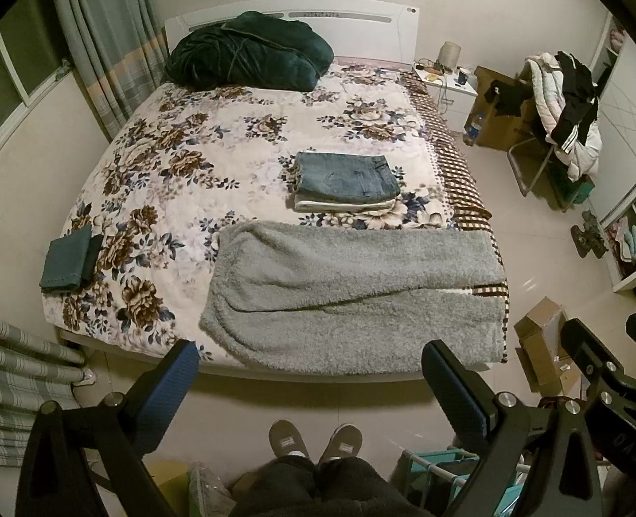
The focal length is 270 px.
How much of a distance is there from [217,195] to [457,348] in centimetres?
99.0

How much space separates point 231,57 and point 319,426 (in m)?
2.036

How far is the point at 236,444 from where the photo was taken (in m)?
1.020

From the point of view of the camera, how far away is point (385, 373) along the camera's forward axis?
2.424ft

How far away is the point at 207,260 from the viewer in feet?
2.775

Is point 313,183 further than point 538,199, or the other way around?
point 538,199

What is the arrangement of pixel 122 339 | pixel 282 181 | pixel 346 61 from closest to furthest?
pixel 122 339
pixel 282 181
pixel 346 61

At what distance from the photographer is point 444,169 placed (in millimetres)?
1079

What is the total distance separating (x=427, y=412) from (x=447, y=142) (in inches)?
52.95

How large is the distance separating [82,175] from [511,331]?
9.340ft

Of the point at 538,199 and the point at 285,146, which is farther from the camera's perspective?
the point at 538,199

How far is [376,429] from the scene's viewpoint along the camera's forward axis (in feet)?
3.549

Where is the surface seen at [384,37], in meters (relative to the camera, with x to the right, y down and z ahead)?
(0.535, -1.733, 1.596)

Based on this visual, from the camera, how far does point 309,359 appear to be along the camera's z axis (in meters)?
0.730

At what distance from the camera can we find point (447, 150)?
115.9 cm

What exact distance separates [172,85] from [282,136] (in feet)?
3.765

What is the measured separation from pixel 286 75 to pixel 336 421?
185.2cm

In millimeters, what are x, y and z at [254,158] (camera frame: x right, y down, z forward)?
(-263, -416, 1070)

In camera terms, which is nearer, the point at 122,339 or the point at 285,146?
the point at 122,339

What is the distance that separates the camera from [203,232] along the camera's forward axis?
2.930ft

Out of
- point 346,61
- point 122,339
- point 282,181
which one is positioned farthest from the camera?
point 346,61

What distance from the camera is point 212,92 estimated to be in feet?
4.497

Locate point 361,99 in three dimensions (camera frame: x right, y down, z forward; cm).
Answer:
(25.3, -90.3, 136.8)
